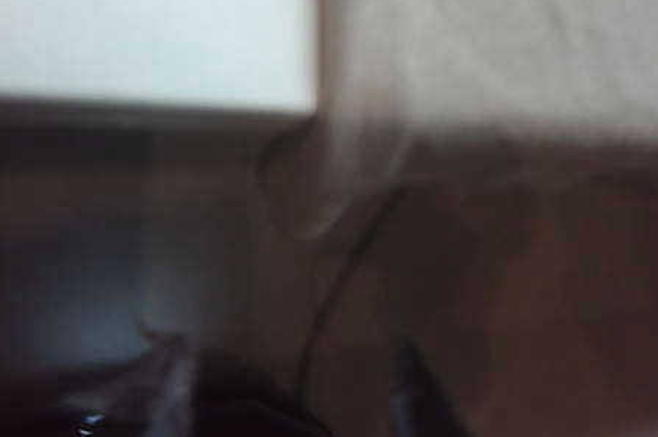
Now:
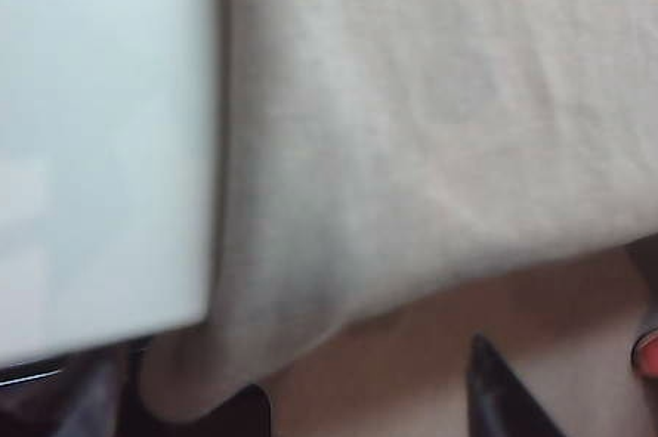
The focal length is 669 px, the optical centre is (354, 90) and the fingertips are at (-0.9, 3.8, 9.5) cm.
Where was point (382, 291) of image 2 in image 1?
[436, 119]
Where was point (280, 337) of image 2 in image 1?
[366, 138]
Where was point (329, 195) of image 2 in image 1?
[392, 40]
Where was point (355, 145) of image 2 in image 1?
[409, 13]
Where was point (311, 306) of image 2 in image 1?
[386, 114]
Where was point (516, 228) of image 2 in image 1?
[541, 103]
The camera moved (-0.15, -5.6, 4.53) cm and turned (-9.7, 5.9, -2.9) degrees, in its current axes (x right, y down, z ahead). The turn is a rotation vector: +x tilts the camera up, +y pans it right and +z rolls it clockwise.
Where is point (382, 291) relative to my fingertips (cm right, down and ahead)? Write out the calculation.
Same point in image 1: (436, 119)
Lens distortion: small
With the camera's turn undone = (436, 119) rotated by (9.7, -5.9, 2.9) degrees = (368, 8)
Parallax in y = 8 − 291 = -283 px
Pixels from centre = 8 − 90 = -82 px
Depth = (focal length × move down − pixels from centre × move ahead) ÷ parallax = (669 × (-5.6) − (-82) × 4.53) ÷ (-283) = (-3746.4 − (-371.46)) ÷ (-283) = -3374.94 ÷ (-283) = 11.9 cm
Right of the camera = (x − centre x) × depth ÷ focal length = (382 − 354) × 11.9 ÷ 669 = 0.5 cm
Down from the camera = (y − centre y) × depth ÷ focal length = (291 − 90) × 11.9 ÷ 669 = 3.6 cm
From the fingertips = (right, down, depth) − fingertips = (0.5, 3.6, 11.9) − (-0.9, 3.8, 9.5) = (1.4, -0.2, 2.4) cm
Would the fingertips close on that exact spot? no
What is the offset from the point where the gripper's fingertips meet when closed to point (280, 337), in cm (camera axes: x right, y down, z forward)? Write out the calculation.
Same point in image 1: (366, 138)
Lens distortion: small
With the camera's turn undone = (366, 138) rotated by (9.7, -5.9, 2.9) degrees = (297, 23)
Parallax in y = 23 − 337 = -314 px
Pixels from centre = 23 − 90 = -67 px
Depth = (focal length × move down − pixels from centre × move ahead) ÷ parallax = (669 × (-5.6) − (-67) × 4.53) ÷ (-314) = (-3746.4 − (-303.51)) ÷ (-314) = -3442.89 ÷ (-314) = 11.0 cm
Right of the camera = (x − centre x) × depth ÷ focal length = (280 − 354) × 11.0 ÷ 669 = -1.2 cm
Down from the camera = (y − centre y) × depth ÷ focal length = (337 − 90) × 11.0 ÷ 669 = 4.1 cm
From the fingertips = (right, down, depth) − fingertips = (-1.2, 4.1, 11.0) − (-0.9, 3.8, 9.5) = (-0.3, 0.3, 1.5) cm
Would the fingertips close on that exact spot? maybe
